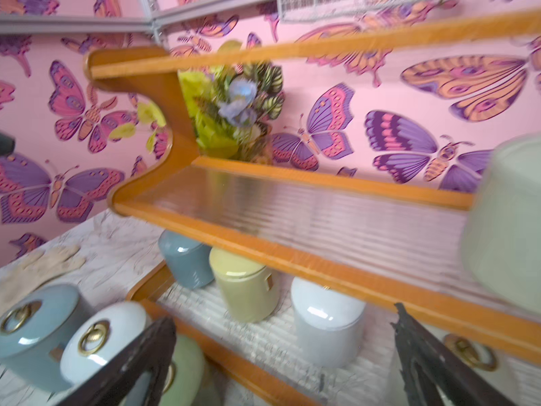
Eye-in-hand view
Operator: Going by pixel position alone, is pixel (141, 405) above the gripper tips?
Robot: No.
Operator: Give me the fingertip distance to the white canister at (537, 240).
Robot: 13.4 cm.
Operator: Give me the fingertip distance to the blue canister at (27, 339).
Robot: 30.0 cm.
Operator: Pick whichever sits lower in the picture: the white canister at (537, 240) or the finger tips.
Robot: The finger tips.
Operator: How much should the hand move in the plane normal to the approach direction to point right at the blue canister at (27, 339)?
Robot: 25.7 cm left, 13.1 cm down.
